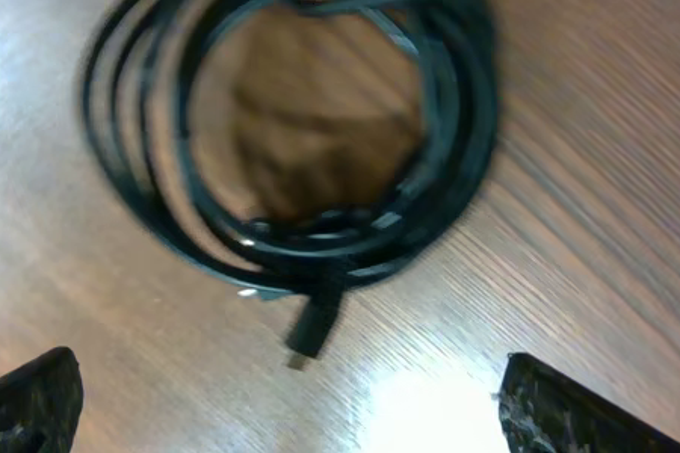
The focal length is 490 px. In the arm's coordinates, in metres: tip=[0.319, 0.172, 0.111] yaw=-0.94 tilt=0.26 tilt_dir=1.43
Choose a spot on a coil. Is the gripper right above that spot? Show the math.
Coil: at (313, 239)
Where the gripper would land: (340, 245)
Gap right in the image ~ -0.010 m
Gap up in the image ~ 0.001 m
Image right, in the arm's axes = (cos(yaw), sin(yaw)) = (cos(-0.94), sin(-0.94)) = (0.590, -0.808)
Image up, in the arm's axes = (-sin(yaw), cos(yaw)) = (0.808, 0.590)
Move = gap right * image right + gap up * image up = -0.010 * (0.590, -0.808) + 0.001 * (0.808, 0.590) = (-0.005, 0.009) m
New position = tip + move = (0.319, 0.172) + (-0.005, 0.009) = (0.314, 0.181) m
Distance to move = sqrt((-0.005)**2 + 0.009**2) = 0.010 m
Lined up (within 0.02 m)? 0.010 < 0.02, so yes
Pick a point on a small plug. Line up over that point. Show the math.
Small plug: at (310, 332)
Where the gripper would land: (340, 245)
Gap right in the image ~ -0.008 m
Gap up in the image ~ -0.029 m
Image right, in the arm's axes = (cos(yaw), sin(yaw)) = (cos(-0.94), sin(-0.94)) = (0.590, -0.808)
Image up, in the arm's axes = (-sin(yaw), cos(yaw)) = (0.808, 0.590)
Move = gap right * image right + gap up * image up = -0.008 * (0.590, -0.808) + (-0.029) * (0.808, 0.590) = (-0.028, -0.011) m
New position = tip + move = (0.319, 0.172) + (-0.028, -0.011) = (0.291, 0.161) m
Distance to move = sqrt((-0.028)**2 + (-0.011)**2) = 0.030 m
Already lined up (within 0.02 m)? 0.030 >= 0.02, so no
